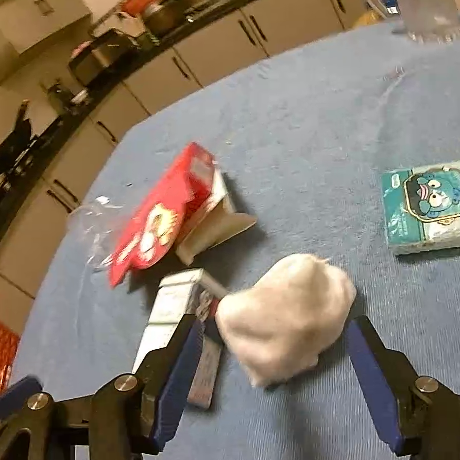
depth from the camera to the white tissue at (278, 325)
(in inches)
5.3
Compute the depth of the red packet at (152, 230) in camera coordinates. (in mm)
204
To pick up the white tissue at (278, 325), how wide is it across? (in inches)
2.7
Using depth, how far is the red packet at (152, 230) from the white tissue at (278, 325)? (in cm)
11.7
